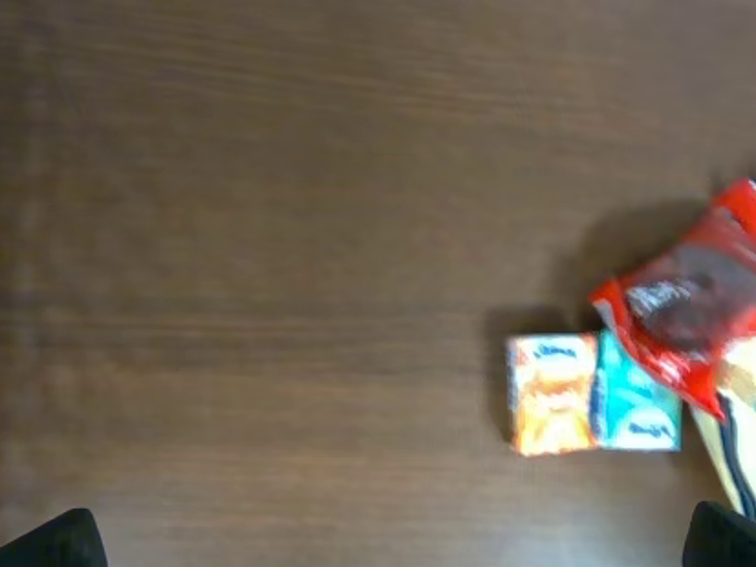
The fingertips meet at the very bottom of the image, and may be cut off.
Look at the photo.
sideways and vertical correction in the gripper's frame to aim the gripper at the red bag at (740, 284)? right: 8.1 inches and down: 2.4 inches
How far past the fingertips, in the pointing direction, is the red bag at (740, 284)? 10.3 inches
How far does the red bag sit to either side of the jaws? right: 8.1 inches
